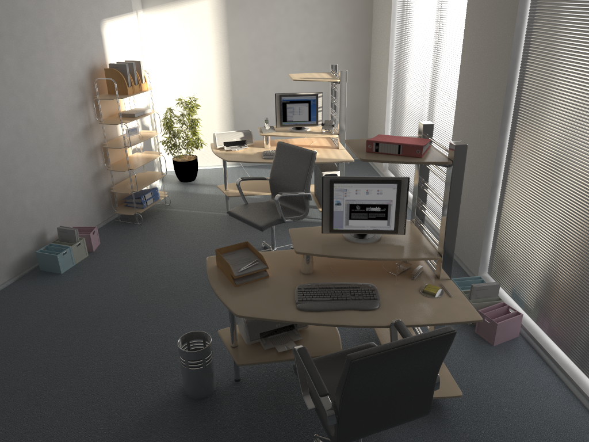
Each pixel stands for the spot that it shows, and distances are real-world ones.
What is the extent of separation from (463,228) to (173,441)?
304 cm

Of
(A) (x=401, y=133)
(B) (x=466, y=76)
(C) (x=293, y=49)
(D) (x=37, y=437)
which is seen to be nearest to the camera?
(D) (x=37, y=437)

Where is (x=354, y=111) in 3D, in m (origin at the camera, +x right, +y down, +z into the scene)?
(0.87, -1.58, 7.36)

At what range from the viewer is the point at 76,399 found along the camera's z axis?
323cm

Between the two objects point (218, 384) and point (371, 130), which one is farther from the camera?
point (371, 130)

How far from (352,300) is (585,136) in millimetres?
1717

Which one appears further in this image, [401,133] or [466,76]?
[401,133]

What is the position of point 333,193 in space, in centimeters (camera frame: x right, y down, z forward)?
(24, -16, 308)

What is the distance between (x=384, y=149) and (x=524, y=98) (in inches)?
57.1

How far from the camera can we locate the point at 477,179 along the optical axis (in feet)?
14.1

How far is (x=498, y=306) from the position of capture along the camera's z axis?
3774 millimetres

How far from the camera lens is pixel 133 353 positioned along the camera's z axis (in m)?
3.63

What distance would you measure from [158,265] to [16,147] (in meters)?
1.60

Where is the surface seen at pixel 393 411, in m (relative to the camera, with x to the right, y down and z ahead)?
(0.45, 0.85, 2.29)

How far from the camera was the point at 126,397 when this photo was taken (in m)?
3.24

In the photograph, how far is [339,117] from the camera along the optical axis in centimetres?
545

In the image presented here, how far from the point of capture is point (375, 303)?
282 cm

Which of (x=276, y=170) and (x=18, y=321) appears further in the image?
(x=276, y=170)

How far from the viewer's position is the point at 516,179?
383 centimetres

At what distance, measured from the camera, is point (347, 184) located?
3.05 metres

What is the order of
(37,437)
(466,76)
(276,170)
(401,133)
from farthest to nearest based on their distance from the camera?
(401,133) → (276,170) → (466,76) → (37,437)

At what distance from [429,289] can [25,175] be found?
3.68 m

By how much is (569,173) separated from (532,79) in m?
0.75
